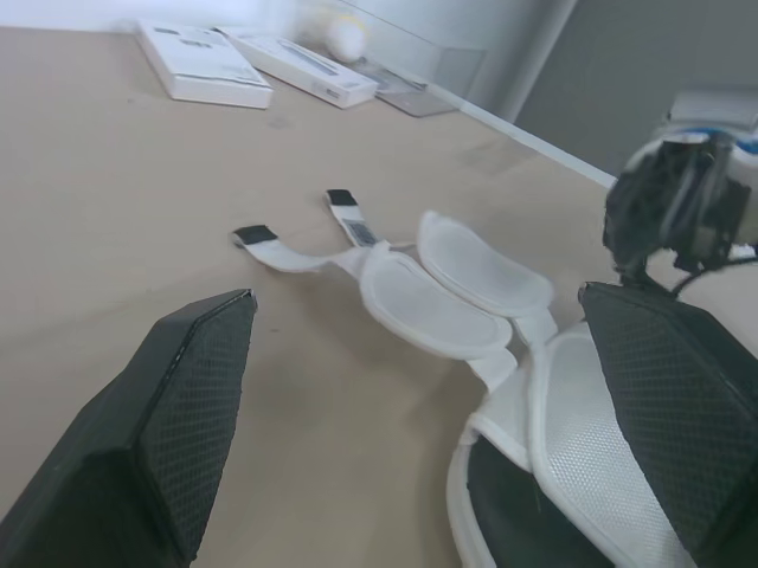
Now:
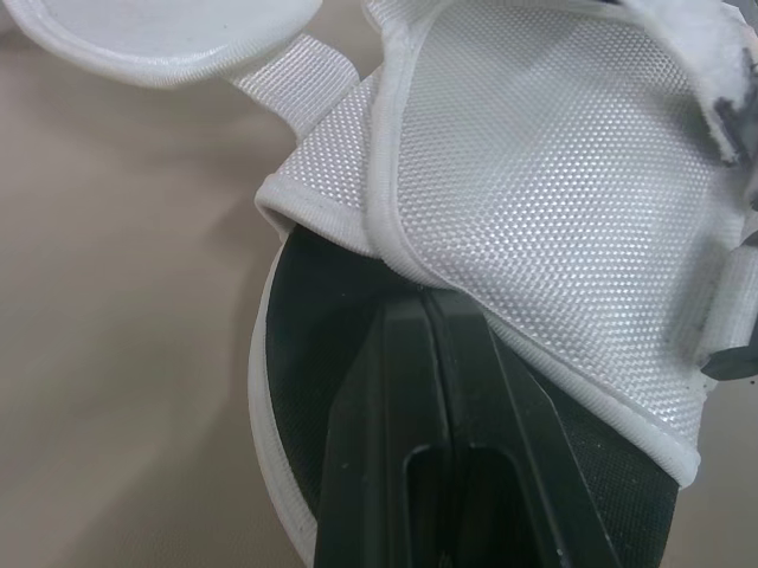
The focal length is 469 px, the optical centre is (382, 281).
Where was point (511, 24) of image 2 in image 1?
[573, 358]
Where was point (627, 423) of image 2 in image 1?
out of view
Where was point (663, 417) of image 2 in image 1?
out of view
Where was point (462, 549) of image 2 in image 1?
out of view
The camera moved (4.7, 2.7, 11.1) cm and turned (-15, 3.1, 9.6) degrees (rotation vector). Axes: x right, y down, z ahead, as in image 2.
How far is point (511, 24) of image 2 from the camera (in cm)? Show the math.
Match in image 1: (573, 358)
Lens distortion: small
With the camera's turn undone = (573, 358) rotated by (15, -3.1, -9.6) degrees = (544, 204)
Disparity in y = 204 - 24 = 180 px
Pixels from centre = 204 - 281 = -77 px
Depth = (focal length * move down - pixels from centre * move ahead) / disparity = (469 * 2.7 - (-77) * 11.1) / 180 = (1266.3 - (-854.7)) / 180 = 2121 / 180 = 11.8 cm
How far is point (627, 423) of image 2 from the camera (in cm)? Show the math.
Match in image 1: out of view, so can't triangulate
Depth by eye ~ 8.5 cm
